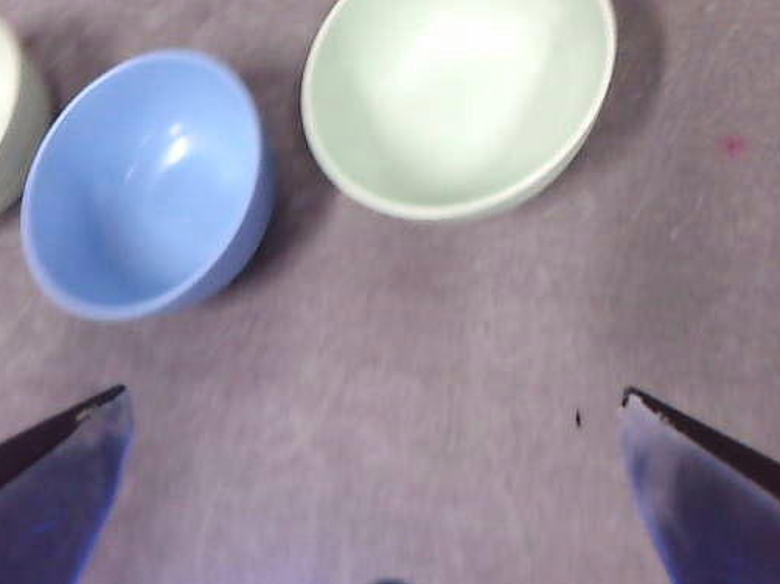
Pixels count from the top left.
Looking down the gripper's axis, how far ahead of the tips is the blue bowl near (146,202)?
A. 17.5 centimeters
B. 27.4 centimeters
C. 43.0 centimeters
B. 27.4 centimeters
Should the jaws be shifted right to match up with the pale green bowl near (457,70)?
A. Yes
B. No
A. Yes
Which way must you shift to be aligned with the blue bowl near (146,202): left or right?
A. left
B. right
A. left
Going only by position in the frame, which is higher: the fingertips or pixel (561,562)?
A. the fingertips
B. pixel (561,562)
A. the fingertips
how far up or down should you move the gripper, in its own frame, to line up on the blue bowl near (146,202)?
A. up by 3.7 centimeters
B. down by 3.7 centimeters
B. down by 3.7 centimeters
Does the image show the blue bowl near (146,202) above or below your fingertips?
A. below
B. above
B. above
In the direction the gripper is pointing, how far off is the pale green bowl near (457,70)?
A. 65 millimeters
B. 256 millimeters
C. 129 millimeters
B. 256 millimeters
